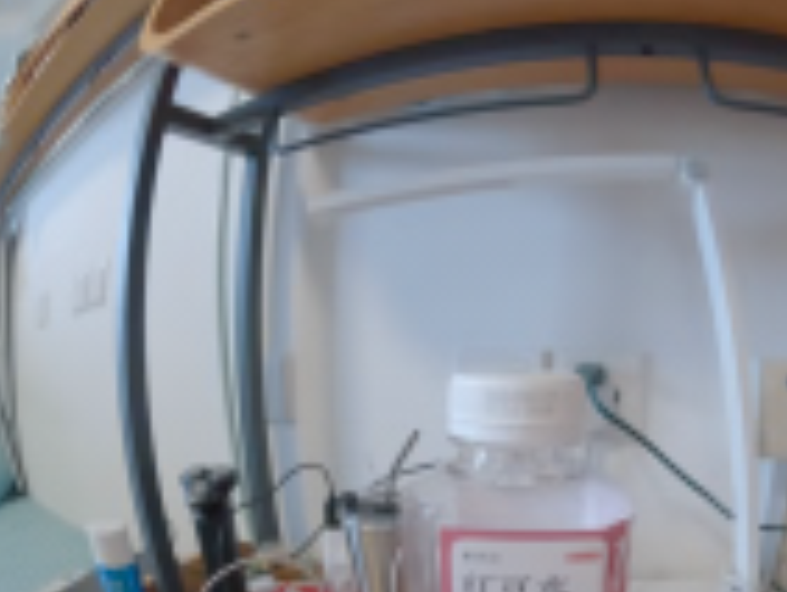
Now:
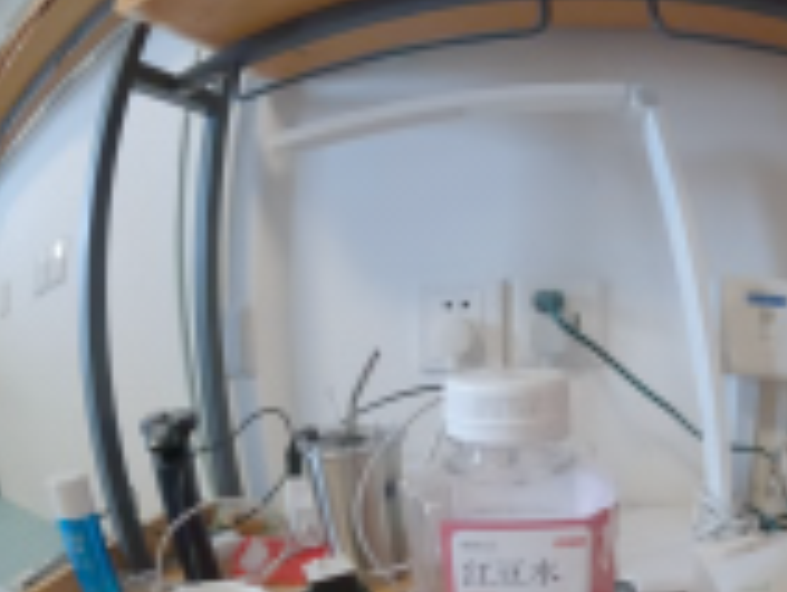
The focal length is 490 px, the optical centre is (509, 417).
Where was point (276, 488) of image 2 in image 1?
[314, 536]
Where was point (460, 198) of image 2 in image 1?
[505, 264]
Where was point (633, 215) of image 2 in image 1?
[679, 289]
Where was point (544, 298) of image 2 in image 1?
[585, 371]
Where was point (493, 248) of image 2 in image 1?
[538, 318]
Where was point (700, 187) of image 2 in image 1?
[747, 260]
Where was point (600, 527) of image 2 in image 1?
moved
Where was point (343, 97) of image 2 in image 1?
[387, 148]
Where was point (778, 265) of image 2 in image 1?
out of view
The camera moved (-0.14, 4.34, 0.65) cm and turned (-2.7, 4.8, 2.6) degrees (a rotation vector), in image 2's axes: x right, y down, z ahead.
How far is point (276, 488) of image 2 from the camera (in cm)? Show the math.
Match in image 1: (314, 536)
Lens distortion: too large to triangulate
Estimated depth ≈ 48.5 cm
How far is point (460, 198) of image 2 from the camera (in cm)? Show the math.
Match in image 1: (505, 264)
Lens distortion: too large to triangulate
Estimated depth ≈ 42.4 cm
